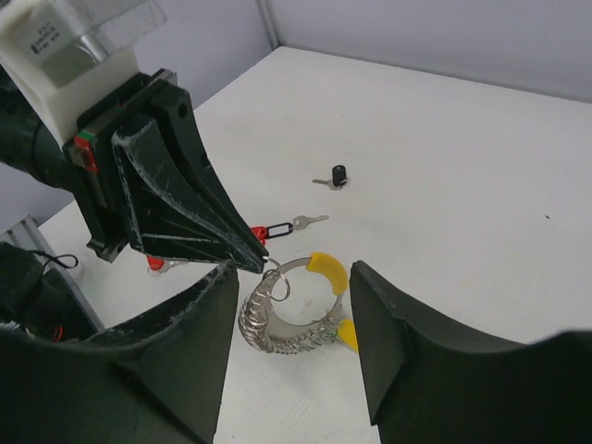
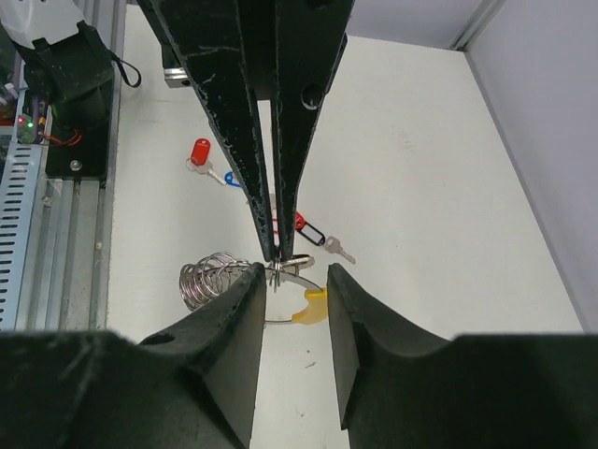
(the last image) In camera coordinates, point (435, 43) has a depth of 862 millimetres.
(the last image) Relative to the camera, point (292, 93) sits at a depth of 118 millimetres.
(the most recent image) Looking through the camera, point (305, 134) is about 130 millimetres away.
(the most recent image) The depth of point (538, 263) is 620 millimetres.
